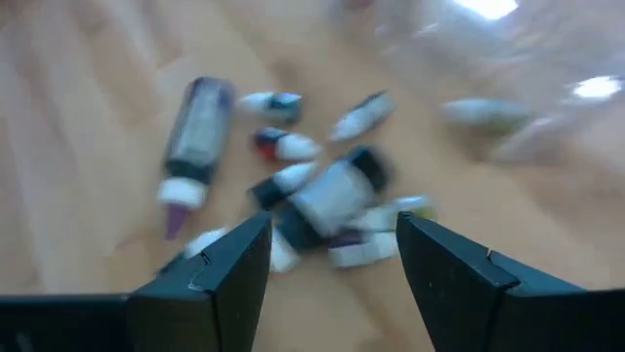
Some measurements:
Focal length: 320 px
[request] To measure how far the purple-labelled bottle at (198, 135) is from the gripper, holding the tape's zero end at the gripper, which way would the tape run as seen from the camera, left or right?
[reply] left
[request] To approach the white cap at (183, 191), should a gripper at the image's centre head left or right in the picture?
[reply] left
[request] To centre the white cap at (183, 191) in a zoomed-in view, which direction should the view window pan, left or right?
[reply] left
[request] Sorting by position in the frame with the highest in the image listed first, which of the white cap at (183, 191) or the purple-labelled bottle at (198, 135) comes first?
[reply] the purple-labelled bottle
